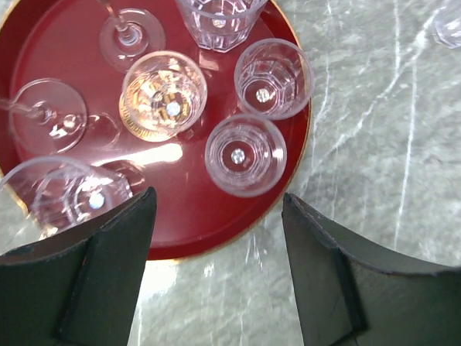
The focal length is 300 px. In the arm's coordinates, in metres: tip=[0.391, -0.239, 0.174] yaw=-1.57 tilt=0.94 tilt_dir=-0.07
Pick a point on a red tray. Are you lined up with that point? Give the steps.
Red tray: at (47, 36)
Spot straight below the gripper: (211, 188)
Offset right in the picture ≈ -0.163 m
Offset up in the picture ≈ 0.146 m
Picture right, in the arm's axes = (cos(yaw), sin(yaw)) = (cos(-1.57), sin(-1.57)) = (0.001, -1.000)
Picture up, in the arm's axes = (-sin(yaw), cos(yaw)) = (1.000, 0.001)
Move = offset right × picture right + offset up × picture up = -0.163 × (0.001, -1.000) + 0.146 × (1.000, 0.001) = (0.146, 0.163) m
Target = tip + move = (0.391, -0.239) + (0.146, 0.163) = (0.537, -0.076) m
Distance to move = √(0.146² + 0.163²) = 0.219 m
Lined up (within 0.02 m)? 0.219 ≥ 0.02, so no
